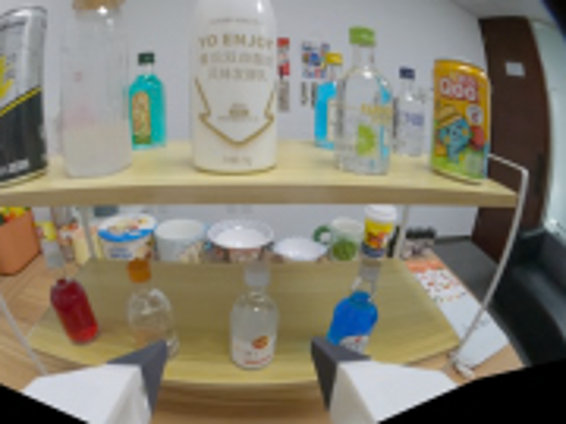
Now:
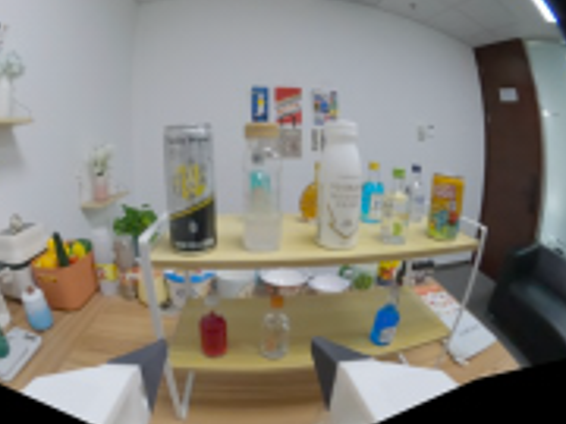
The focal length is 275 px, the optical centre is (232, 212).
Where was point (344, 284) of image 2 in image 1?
[319, 251]
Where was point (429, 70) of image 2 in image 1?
[430, 32]
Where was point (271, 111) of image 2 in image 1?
hidden
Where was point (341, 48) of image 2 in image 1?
[334, 1]
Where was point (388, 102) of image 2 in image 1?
[386, 58]
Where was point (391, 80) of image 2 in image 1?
[389, 36]
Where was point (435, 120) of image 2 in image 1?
hidden
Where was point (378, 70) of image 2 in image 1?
[375, 26]
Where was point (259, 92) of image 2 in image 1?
hidden
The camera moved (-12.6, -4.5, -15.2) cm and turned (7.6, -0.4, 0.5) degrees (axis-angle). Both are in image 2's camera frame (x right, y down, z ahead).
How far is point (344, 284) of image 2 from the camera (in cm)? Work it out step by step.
In image 1: (319, 251)
Lens distortion: too large to triangulate
Depth: about 77.9 cm
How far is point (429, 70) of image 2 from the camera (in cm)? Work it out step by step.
In image 1: (430, 32)
Lens distortion: too large to triangulate
Depth: about 180.1 cm
